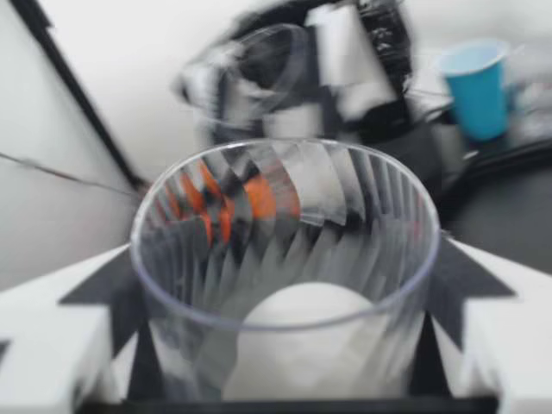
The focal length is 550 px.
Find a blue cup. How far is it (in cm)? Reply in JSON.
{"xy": [474, 101], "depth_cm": 71.0}
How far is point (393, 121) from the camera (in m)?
0.627
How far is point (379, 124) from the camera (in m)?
0.633
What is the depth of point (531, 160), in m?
0.674
